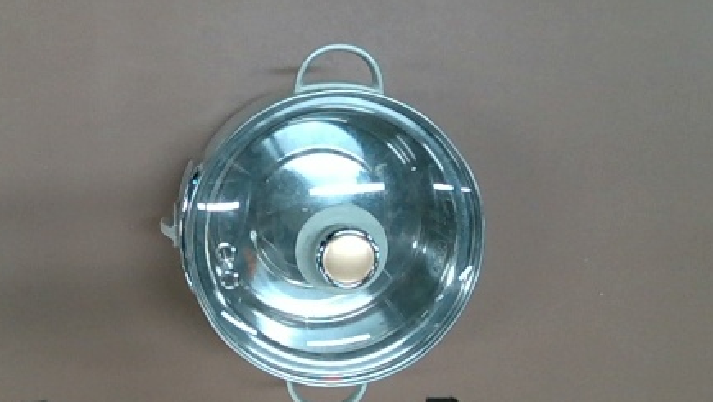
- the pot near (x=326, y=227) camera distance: 466 millimetres
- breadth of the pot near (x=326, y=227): 241 millimetres
